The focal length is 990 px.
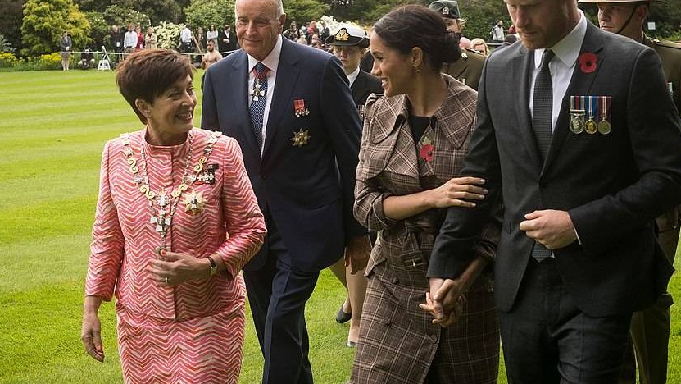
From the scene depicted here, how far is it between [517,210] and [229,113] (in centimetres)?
226

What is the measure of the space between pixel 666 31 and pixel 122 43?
33213mm

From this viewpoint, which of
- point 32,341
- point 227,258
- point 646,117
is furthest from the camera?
point 32,341

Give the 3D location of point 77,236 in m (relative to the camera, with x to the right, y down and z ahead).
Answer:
(-2.88, 0.49, 10.83)

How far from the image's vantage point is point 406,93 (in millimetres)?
4183

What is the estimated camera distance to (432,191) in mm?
3942

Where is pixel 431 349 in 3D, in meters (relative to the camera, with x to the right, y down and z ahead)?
(0.38, 0.65, 4.11)

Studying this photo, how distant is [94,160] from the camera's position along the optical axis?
632 inches

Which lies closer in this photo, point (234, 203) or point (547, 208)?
point (547, 208)

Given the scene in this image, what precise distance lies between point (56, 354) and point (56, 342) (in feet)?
0.88

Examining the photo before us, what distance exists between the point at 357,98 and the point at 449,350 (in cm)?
480

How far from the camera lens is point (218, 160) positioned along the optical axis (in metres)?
4.13

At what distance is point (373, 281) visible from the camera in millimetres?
4345

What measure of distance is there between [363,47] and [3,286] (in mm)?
3855

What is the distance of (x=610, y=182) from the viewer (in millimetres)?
3415

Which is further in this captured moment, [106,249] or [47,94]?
[47,94]

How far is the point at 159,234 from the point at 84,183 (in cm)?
1040

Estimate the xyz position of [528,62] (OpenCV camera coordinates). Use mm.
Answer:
(694, -475, 3622)

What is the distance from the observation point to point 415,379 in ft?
13.5

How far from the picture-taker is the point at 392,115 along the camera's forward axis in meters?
4.25

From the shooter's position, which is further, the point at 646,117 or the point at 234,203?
the point at 234,203

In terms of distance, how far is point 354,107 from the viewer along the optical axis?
17.7 feet

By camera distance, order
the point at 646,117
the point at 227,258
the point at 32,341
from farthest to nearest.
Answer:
the point at 32,341, the point at 227,258, the point at 646,117
